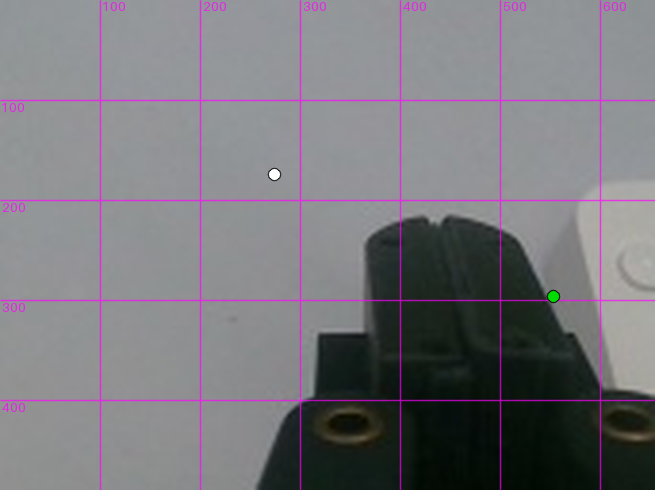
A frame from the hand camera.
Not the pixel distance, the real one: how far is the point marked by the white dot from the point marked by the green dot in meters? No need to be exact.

About 0.10 m apart.

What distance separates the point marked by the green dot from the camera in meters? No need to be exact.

About 0.25 m.

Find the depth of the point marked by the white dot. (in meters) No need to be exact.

Roughly 0.28 m from the viewpoint.

